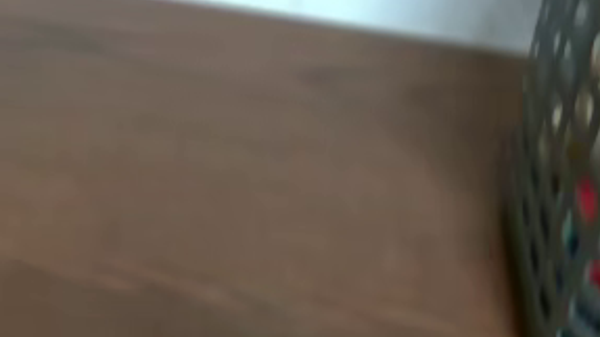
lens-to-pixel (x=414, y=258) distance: 16.4 inches.
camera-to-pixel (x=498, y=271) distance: 16.4 inches.
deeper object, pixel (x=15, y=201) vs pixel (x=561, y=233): Pixel (x=15, y=201).
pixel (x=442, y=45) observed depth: 25.1 inches.
